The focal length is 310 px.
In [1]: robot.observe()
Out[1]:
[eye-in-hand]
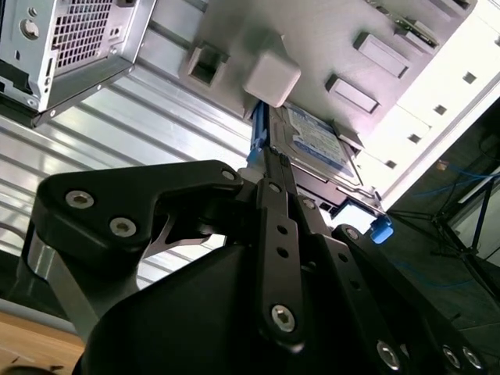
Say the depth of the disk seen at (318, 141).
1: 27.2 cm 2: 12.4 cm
1
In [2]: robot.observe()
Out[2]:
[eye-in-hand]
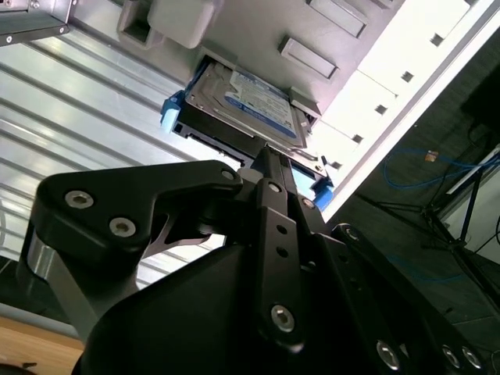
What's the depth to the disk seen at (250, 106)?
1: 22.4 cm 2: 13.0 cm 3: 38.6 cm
1
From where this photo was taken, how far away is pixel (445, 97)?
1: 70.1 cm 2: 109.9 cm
2
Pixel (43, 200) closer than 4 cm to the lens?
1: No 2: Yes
1
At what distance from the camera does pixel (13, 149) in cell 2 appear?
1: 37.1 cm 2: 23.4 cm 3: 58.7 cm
1
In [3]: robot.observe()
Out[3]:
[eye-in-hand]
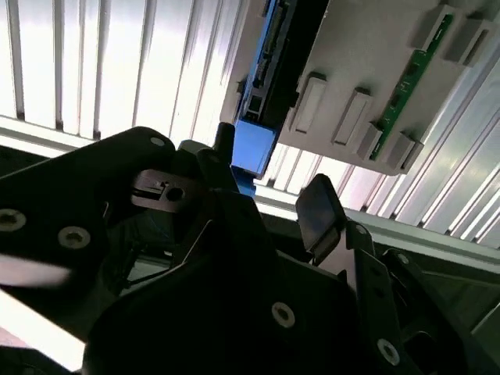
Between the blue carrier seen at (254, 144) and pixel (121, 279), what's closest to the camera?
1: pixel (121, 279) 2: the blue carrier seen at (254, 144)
2
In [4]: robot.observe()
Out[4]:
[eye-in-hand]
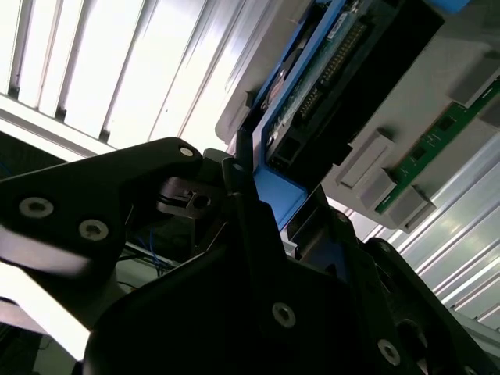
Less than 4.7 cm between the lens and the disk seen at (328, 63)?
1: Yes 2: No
2
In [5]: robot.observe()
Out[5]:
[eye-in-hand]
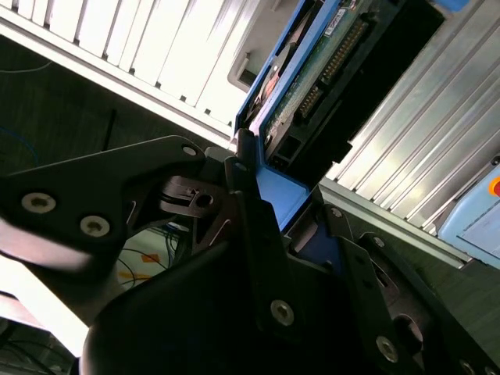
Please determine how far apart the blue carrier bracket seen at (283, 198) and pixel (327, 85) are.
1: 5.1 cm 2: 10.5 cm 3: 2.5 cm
1
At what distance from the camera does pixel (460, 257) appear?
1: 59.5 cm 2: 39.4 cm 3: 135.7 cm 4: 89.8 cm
1
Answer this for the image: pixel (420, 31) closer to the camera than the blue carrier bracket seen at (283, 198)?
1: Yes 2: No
1
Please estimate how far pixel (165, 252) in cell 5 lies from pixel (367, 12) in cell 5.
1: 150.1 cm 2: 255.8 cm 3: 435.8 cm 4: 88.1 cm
1
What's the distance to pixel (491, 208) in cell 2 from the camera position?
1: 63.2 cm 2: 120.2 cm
2
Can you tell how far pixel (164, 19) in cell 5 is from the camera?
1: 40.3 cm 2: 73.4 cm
1
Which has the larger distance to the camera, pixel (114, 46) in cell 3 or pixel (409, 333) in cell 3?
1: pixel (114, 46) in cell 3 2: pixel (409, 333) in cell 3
1
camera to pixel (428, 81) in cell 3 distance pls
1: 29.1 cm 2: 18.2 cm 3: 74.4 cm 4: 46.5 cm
1
